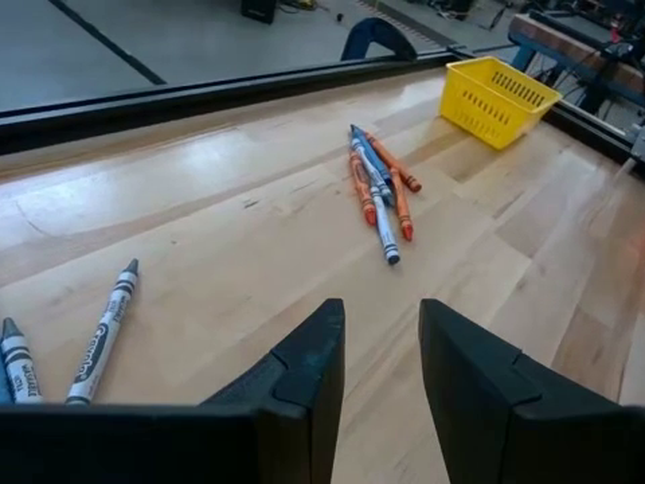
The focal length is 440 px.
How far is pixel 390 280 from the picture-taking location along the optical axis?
0.279m

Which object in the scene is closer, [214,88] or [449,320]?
[449,320]

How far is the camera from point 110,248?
0.779 feet

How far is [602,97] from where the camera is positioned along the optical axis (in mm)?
1573

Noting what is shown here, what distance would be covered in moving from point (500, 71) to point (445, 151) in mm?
218

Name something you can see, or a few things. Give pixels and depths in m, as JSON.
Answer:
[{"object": "far-middle crayons", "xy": [376, 188], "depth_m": 0.344}]

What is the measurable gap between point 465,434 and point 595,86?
180.8 centimetres

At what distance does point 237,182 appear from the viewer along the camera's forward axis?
311mm

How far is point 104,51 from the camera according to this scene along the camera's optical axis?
2240mm

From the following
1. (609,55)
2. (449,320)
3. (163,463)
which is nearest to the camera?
(163,463)

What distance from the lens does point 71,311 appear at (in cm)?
20.4

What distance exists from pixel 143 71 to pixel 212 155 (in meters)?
2.045

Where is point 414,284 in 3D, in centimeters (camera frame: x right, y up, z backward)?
(6.1, -2.8, -28.3)

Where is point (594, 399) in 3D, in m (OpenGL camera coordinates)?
(0.038, -0.022, -0.058)

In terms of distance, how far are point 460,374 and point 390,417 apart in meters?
0.145

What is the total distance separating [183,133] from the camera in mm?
337

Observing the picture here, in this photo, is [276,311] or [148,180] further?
[148,180]

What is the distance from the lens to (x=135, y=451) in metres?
0.035
